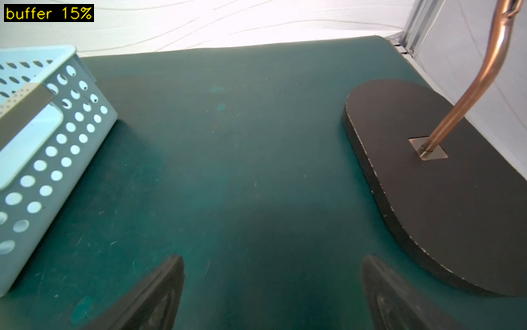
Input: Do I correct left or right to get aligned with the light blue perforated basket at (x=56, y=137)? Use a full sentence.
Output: Aligning the TCP with the light blue perforated basket at (x=56, y=137) requires a shift to the left.
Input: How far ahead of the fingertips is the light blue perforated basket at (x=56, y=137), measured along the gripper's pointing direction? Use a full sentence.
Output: Moving straight along its axis, the tool tip reaches the level of the light blue perforated basket at (x=56, y=137) after 0.100 meters.
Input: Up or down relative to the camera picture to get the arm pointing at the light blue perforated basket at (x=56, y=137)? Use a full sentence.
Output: Going by the hand-eye camera, the hand must shift toward the light blue perforated basket at (x=56, y=137) up.
